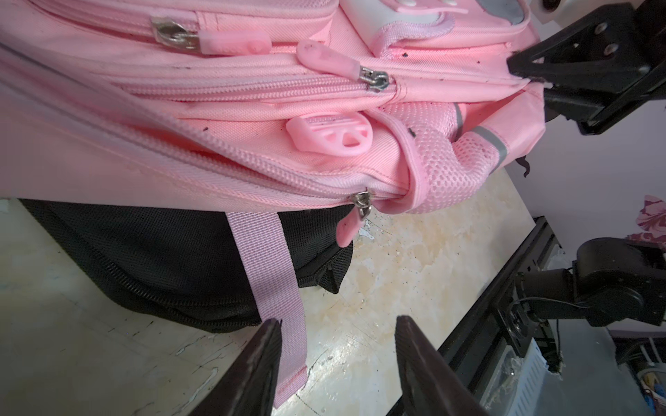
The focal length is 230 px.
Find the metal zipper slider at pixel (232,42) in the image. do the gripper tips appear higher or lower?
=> lower
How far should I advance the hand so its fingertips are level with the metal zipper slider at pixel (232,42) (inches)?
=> 2.0
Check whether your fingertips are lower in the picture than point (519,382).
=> no
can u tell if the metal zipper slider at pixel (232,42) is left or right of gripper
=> left
